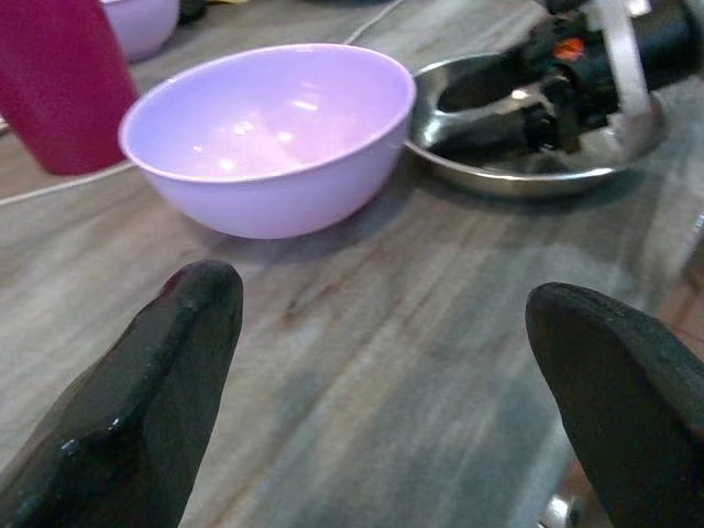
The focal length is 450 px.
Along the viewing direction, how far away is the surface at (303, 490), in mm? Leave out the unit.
151

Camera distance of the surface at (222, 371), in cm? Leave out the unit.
9.0

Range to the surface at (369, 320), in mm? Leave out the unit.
198

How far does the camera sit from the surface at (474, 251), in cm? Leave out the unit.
22.0

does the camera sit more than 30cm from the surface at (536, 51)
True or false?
false

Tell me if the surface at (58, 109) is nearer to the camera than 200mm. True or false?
false

